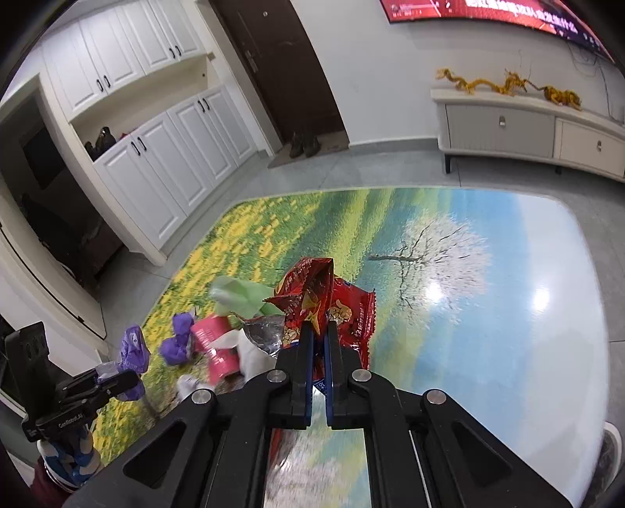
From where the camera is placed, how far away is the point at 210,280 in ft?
1.048

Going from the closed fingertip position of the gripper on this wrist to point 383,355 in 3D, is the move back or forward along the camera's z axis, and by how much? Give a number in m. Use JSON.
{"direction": "forward", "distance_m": 0.040}

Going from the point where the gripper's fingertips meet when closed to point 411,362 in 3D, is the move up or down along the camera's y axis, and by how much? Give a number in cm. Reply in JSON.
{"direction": "down", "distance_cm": 3.4}

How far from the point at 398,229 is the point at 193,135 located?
6.626ft

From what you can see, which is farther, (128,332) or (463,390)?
(128,332)

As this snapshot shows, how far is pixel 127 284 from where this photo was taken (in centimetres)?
164.1

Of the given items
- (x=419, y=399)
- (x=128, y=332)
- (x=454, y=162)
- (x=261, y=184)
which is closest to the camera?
(x=419, y=399)

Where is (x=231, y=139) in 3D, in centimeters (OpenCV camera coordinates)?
(-81.5, -118.9, 193.2)

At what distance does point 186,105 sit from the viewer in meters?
1.439

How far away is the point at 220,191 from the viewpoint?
1.940 metres

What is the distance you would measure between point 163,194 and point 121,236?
65.1cm

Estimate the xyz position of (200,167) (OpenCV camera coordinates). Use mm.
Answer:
(-975, -820, 1705)

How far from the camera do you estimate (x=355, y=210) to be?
0.986 feet

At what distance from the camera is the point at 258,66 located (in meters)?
1.652

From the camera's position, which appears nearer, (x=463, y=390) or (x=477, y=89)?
(x=463, y=390)

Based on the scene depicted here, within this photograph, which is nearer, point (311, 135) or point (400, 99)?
point (400, 99)

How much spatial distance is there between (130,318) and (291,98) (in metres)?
2.277

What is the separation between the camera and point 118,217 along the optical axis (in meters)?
1.171

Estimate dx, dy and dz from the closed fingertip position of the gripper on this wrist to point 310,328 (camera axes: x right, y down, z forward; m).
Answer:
(-0.004, -0.008, -0.021)

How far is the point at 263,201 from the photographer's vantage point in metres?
0.420

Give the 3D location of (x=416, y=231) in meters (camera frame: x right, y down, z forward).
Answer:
(0.104, -0.037, 0.239)

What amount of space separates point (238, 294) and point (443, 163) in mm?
1317

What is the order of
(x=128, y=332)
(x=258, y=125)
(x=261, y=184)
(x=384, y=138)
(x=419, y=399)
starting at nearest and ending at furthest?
(x=419, y=399), (x=128, y=332), (x=384, y=138), (x=261, y=184), (x=258, y=125)

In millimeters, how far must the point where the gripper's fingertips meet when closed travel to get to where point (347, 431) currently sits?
83

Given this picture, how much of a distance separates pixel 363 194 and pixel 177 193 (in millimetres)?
1753

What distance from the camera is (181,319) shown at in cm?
23.1

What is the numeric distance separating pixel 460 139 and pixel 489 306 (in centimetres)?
108.3
